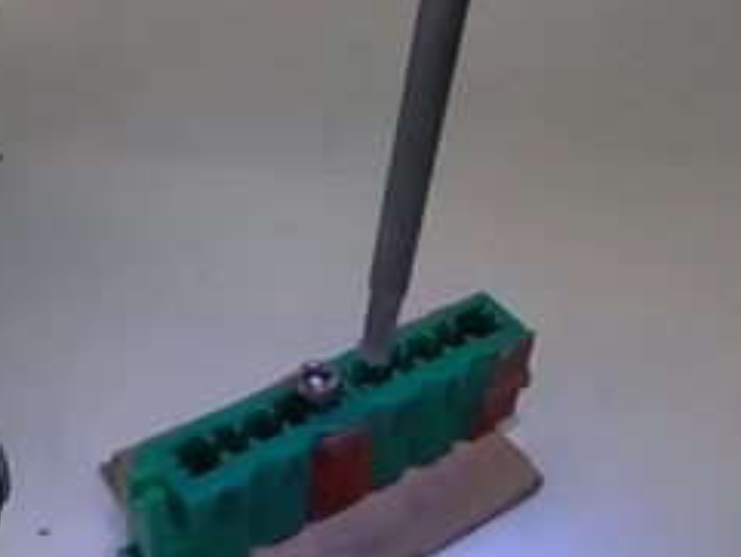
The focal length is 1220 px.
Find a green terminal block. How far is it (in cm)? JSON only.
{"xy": [222, 487], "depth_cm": 11.8}
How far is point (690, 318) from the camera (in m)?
0.17
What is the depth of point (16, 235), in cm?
16.4
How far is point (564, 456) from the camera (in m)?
0.15
